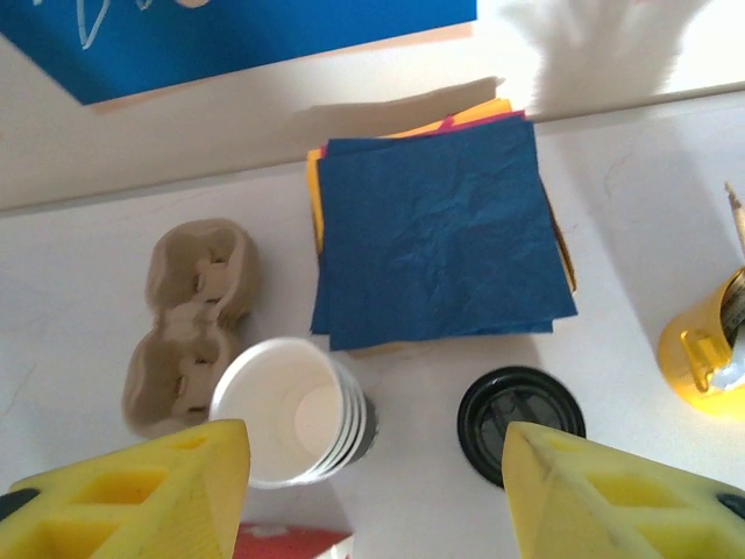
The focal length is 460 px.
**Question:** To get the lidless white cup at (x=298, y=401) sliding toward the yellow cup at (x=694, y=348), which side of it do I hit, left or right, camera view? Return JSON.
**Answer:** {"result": "left"}

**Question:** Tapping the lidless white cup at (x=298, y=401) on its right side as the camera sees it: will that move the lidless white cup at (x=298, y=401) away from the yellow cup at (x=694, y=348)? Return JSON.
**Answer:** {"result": "yes"}

